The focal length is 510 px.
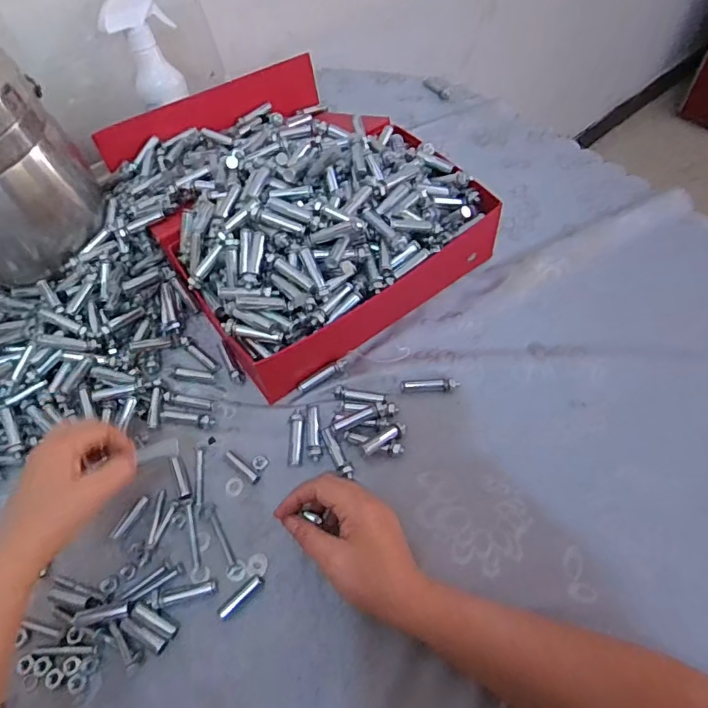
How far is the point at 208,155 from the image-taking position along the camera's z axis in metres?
0.597

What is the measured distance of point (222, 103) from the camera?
0.661 metres

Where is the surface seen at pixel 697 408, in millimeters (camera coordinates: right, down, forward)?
(309, 49, 456)

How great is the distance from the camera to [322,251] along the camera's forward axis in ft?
1.522

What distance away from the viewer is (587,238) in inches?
22.50

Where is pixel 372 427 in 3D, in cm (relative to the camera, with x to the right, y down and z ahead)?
(1.7, 6.9, 47.3)

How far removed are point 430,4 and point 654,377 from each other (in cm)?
79.5

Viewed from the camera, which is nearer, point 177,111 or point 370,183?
point 370,183

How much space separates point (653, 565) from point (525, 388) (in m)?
0.175

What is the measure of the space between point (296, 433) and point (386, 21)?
2.533 feet

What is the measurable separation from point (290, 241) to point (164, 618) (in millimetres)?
331

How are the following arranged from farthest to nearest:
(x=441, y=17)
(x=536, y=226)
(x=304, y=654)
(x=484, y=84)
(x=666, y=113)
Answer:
(x=666, y=113), (x=484, y=84), (x=441, y=17), (x=536, y=226), (x=304, y=654)

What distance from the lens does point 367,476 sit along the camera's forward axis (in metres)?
0.452

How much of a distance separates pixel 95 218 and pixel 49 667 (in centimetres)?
43.4

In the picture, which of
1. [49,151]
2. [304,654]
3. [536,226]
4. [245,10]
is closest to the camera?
[304,654]

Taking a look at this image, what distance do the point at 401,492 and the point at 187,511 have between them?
190 millimetres

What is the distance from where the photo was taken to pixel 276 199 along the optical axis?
46.3 cm

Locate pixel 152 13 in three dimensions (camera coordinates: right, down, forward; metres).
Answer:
(-0.236, -0.400, 0.595)

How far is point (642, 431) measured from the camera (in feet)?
1.498

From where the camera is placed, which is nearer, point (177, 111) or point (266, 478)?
point (266, 478)

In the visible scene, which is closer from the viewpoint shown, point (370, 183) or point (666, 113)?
point (370, 183)

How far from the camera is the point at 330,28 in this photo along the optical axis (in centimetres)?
82.7

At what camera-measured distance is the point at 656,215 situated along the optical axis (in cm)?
56.2
